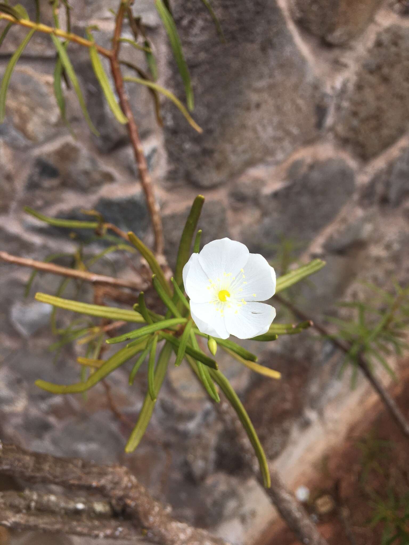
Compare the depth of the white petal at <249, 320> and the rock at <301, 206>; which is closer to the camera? white petal
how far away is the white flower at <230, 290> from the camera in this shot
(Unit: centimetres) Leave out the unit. 17.9
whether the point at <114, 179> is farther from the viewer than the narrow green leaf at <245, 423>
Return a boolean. True
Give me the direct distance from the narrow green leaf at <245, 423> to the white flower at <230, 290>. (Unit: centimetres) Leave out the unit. 6.6
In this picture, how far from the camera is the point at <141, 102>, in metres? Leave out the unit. 0.290
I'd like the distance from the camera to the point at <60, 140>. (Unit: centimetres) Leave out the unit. 29.8
